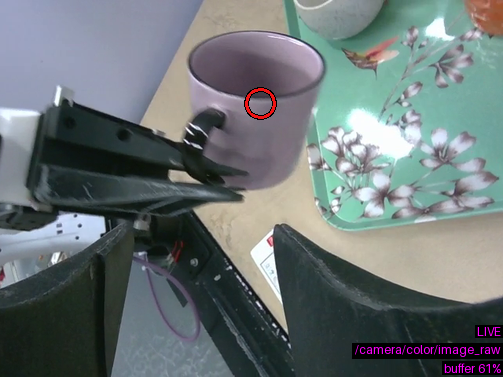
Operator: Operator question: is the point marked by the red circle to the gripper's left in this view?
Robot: no
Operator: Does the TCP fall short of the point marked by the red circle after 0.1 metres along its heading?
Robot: no
